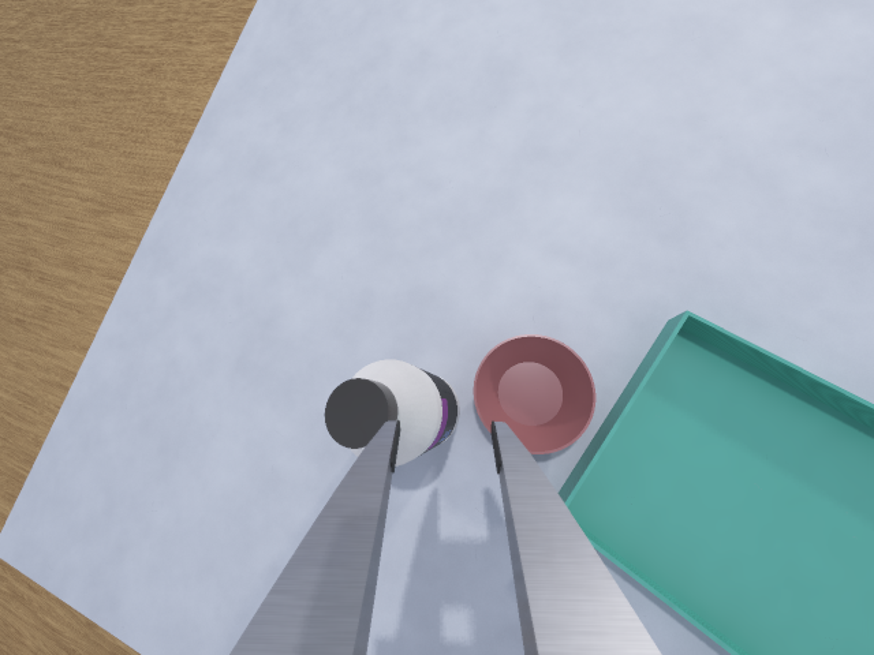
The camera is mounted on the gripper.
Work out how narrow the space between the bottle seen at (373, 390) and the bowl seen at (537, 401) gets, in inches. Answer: 0.6
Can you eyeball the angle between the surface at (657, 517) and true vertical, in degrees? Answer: 90
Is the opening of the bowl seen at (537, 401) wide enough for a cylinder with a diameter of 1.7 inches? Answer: Yes.
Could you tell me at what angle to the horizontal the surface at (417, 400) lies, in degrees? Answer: 58
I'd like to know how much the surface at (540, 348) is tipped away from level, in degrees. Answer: 58
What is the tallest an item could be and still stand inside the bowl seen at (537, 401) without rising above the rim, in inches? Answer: 1.0
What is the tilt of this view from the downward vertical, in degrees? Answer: 18
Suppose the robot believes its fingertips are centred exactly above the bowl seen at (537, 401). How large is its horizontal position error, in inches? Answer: 1.6
